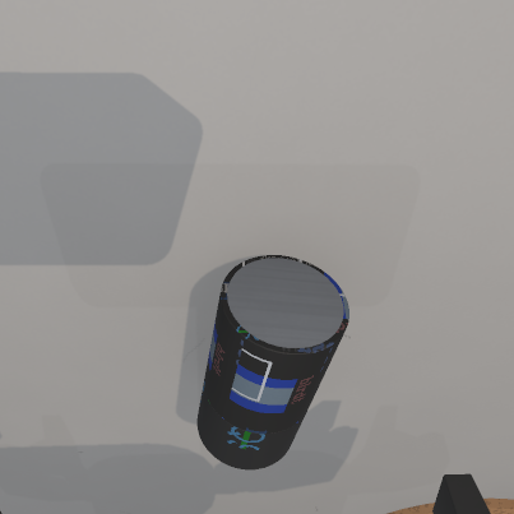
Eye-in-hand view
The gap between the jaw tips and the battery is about 3.5 cm.
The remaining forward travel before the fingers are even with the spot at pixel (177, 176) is 2.9 cm.
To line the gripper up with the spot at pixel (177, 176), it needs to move 0.6 cm to the left.
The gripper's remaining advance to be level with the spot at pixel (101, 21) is 2.3 cm.
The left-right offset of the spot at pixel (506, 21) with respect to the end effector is 4.5 cm to the right.
